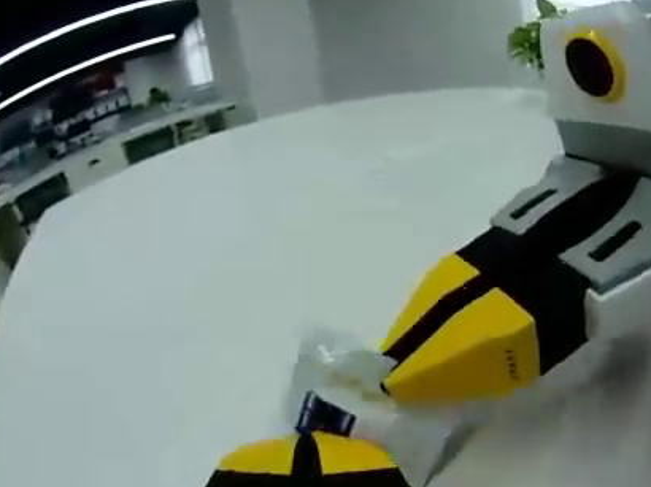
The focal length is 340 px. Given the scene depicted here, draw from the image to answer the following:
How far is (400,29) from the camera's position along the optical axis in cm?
249.5

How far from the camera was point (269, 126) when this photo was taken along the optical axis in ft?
2.495

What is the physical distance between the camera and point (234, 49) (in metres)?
2.224

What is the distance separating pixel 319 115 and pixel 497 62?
2.073 m

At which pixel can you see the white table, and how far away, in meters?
(175, 262), 0.251 meters

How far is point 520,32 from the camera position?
30.74 inches

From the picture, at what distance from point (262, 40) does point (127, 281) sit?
256.4 centimetres

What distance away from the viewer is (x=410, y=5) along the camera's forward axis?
90.30 inches

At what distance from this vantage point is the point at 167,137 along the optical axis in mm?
2530

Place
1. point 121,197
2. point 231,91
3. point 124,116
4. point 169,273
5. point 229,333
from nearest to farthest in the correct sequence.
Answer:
point 229,333
point 169,273
point 121,197
point 231,91
point 124,116

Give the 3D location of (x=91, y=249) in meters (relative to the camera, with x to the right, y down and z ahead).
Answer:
(-0.259, 0.000, 0.309)

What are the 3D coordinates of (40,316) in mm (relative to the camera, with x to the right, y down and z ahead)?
(-249, 56, 211)

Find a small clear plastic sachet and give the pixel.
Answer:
(332,367)

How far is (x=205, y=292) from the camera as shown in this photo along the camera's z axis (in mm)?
210

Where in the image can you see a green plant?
(535,29)

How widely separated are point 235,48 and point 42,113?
3376 mm

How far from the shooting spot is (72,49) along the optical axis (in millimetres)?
3124

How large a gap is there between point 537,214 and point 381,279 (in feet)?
0.345

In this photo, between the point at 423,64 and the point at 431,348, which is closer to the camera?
the point at 431,348

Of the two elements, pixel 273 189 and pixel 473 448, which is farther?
pixel 273 189
